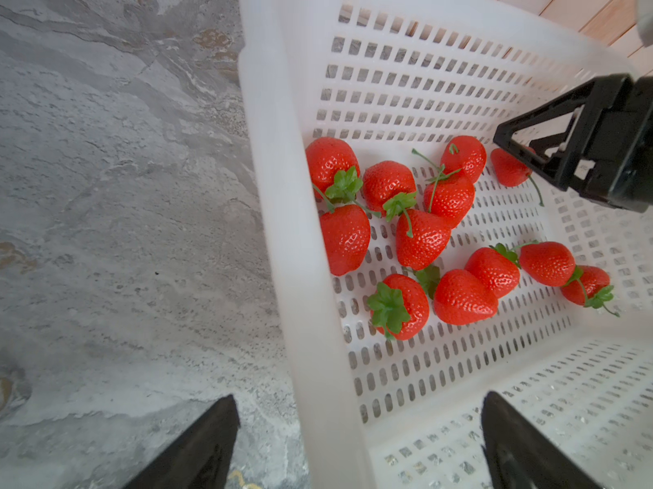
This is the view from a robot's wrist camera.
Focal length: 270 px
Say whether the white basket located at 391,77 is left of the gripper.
no

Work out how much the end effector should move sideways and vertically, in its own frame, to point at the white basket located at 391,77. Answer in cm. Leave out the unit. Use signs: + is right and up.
(2.0, 10.1)

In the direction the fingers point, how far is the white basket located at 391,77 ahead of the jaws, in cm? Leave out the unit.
13.4

